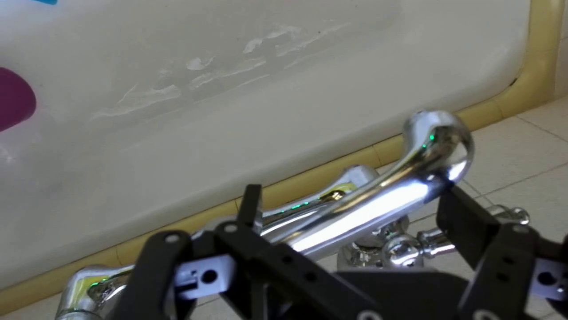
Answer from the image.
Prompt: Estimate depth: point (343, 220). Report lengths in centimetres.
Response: 15.9 centimetres

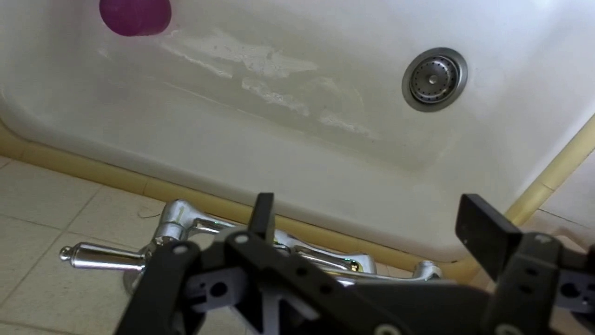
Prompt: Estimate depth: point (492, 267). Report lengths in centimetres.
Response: 13.1 centimetres

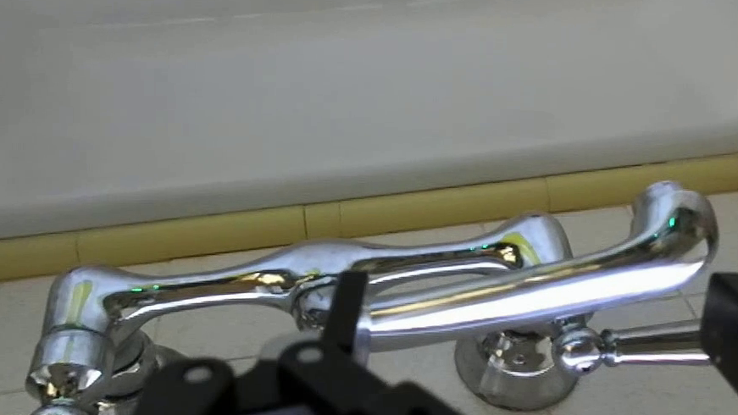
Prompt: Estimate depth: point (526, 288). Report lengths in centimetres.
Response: 22.2 centimetres

